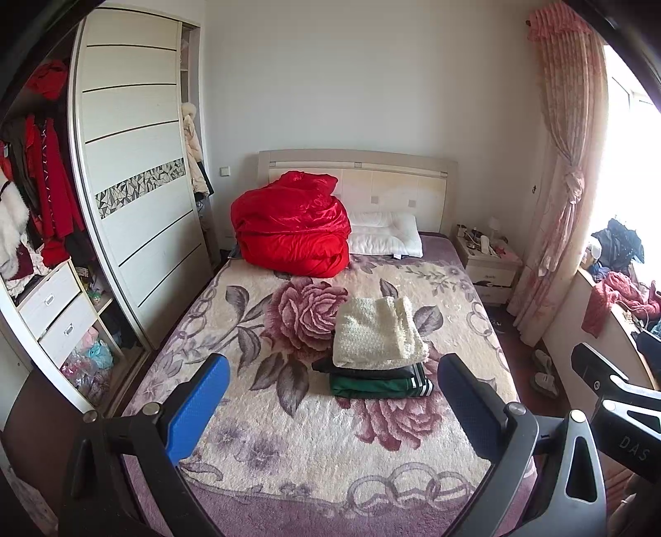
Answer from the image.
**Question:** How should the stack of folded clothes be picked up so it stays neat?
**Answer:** Support it from underneath and keep it level.

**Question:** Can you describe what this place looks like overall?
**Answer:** This is a bright bedroom with a large bed covered by a flowery blanket, with bedding and folded clothes on top. A wardrobe with a sliding door stands open on the left, full of clothes. On the right are a nightstand, a tied-back pink curtain and a sunny window with clothes piled on the sill.

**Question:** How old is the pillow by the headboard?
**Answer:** The photo can't show its age.

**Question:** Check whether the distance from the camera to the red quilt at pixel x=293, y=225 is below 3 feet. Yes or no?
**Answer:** no

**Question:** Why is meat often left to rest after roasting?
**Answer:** So it keeps more of its juices when cut.

